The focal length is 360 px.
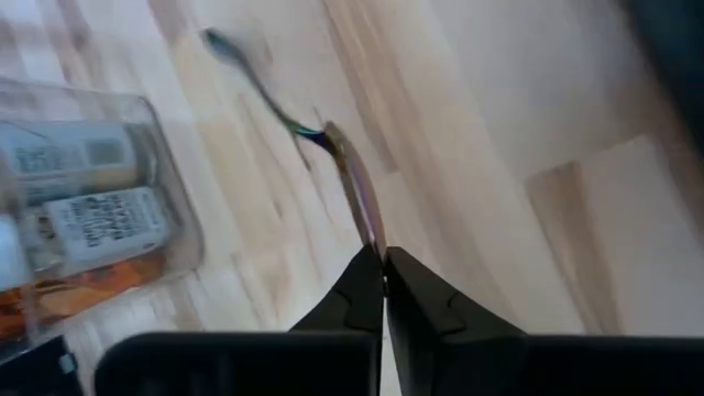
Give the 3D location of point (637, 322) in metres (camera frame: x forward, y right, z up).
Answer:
(0.126, 0.102, -0.044)

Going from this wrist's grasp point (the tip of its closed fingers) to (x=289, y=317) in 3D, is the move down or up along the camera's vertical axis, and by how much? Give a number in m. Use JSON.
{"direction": "down", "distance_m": 0.059}

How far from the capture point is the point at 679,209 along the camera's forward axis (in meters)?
0.115

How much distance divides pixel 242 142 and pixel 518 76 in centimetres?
16.7

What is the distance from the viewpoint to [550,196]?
0.135 metres

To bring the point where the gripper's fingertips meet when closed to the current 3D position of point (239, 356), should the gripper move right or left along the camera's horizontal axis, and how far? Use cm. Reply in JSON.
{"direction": "left", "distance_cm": 2.2}

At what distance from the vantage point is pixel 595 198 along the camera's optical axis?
0.417ft

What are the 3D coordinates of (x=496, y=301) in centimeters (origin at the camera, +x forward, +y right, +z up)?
(15.4, 6.3, -4.4)

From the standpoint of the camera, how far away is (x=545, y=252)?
0.140m

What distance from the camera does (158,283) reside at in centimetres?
31.3

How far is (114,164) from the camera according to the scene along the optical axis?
259 millimetres

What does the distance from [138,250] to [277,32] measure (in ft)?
0.615

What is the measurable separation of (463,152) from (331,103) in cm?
7.4

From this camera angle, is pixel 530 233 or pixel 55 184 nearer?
pixel 530 233

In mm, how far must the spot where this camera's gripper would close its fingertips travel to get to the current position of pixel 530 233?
69

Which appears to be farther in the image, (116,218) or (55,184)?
(116,218)

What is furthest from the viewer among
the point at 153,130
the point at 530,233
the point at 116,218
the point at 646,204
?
the point at 153,130

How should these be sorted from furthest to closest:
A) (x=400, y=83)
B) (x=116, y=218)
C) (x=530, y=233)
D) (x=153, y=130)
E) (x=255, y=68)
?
(x=153, y=130), (x=116, y=218), (x=255, y=68), (x=400, y=83), (x=530, y=233)

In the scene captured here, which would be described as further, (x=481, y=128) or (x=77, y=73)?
(x=77, y=73)

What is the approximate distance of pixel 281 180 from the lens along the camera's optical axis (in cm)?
21.8

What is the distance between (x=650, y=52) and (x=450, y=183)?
7.8 centimetres

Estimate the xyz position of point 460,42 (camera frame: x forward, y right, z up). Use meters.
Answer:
(0.145, 0.044, 0.064)

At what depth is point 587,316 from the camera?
13.5cm

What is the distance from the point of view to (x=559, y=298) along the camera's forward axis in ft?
0.458

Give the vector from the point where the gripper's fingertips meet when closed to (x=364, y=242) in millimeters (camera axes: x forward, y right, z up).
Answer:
(80, -4, -4)

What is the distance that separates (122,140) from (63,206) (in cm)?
6.5

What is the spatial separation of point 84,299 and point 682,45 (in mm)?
356
